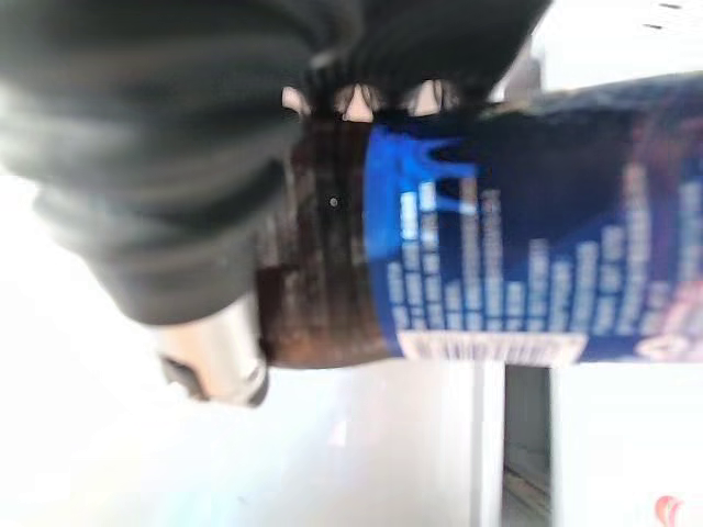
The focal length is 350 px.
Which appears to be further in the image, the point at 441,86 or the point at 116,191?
the point at 441,86

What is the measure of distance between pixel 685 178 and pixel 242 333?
9.5 centimetres

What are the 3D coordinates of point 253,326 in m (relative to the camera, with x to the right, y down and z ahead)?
(-0.022, 0.012, 0.091)

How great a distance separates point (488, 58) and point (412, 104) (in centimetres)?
2.0

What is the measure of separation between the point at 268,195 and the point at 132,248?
0.086 ft

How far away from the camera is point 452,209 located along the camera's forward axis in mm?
74

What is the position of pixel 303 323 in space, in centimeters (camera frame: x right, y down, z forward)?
(-0.8, 1.2, 9.2)

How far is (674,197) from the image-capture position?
6.2 centimetres

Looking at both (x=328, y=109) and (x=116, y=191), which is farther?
(x=328, y=109)

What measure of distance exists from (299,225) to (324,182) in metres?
0.012

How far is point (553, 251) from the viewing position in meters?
0.069

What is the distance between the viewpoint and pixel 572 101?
7.2 centimetres

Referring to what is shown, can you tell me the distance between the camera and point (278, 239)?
0.288 ft

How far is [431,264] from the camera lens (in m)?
0.077

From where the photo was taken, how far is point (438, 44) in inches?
2.60

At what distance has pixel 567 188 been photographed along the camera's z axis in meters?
0.067
